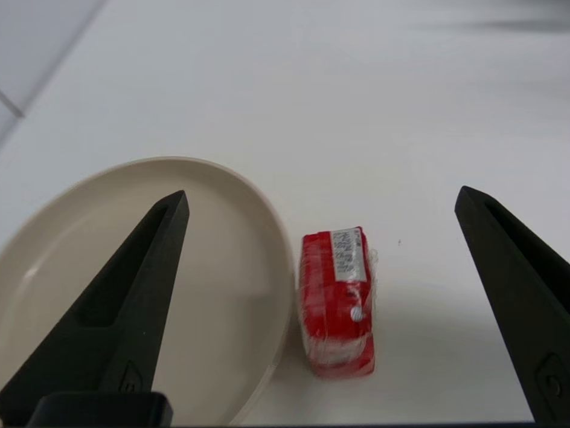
- i need the depth for the spot located at [337, 300]
I need it in centimetres. Return JSON.
- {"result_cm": 17.3}
- How far are the plate located at [230, 239] and the spot located at [337, 300] from each other (centimetres)? Return JSON.
- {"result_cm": 13.0}
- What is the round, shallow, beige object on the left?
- A plate
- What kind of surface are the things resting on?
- A smooth white surface
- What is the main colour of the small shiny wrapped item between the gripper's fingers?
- Red
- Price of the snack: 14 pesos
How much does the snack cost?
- 14 pesos
